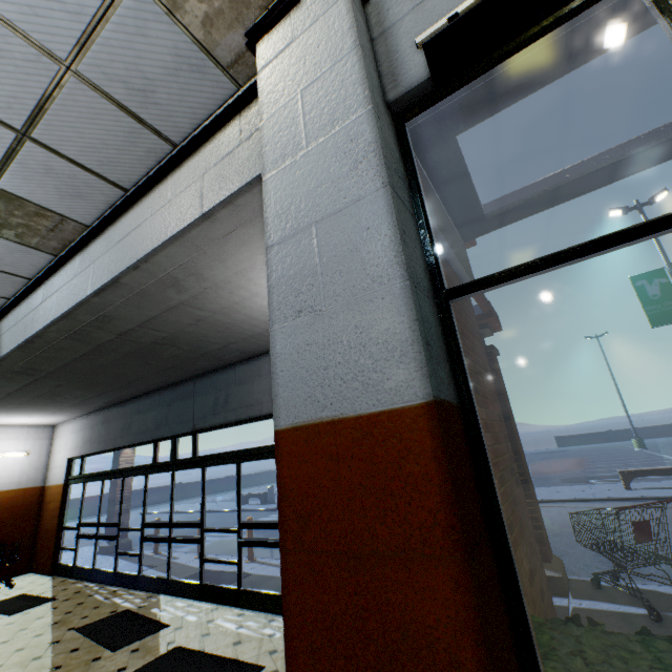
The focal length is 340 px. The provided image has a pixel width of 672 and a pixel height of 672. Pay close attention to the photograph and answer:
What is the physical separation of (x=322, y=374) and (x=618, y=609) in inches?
212

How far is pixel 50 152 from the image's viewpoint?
3098mm

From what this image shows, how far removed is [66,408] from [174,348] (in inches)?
224

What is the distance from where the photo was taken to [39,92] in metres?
2.62

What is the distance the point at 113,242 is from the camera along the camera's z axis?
3533 mm

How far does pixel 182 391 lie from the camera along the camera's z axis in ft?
24.1

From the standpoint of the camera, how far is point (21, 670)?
4.26m

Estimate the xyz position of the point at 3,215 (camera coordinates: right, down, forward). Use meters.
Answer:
(-3.69, -1.34, 3.73)

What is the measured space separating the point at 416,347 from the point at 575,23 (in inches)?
66.7

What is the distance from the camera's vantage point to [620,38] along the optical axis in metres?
1.64

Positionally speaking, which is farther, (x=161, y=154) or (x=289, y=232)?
(x=161, y=154)

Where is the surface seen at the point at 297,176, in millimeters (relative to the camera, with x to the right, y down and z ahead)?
(-196, -814, 1720)

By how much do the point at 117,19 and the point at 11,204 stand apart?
252 cm

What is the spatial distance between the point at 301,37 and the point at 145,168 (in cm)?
219

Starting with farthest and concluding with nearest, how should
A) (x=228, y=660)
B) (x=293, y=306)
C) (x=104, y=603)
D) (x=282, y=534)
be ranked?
(x=104, y=603) > (x=228, y=660) > (x=293, y=306) > (x=282, y=534)

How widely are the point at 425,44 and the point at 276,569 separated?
28.0 ft

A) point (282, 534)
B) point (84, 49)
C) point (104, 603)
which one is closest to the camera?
point (282, 534)

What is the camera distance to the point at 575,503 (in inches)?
416

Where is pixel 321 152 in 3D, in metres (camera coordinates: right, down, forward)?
(-0.07, -0.90, 1.66)

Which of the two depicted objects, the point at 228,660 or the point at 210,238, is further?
the point at 228,660

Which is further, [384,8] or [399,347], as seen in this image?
[384,8]

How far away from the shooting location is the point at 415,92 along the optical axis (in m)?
1.78

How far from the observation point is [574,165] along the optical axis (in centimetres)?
258
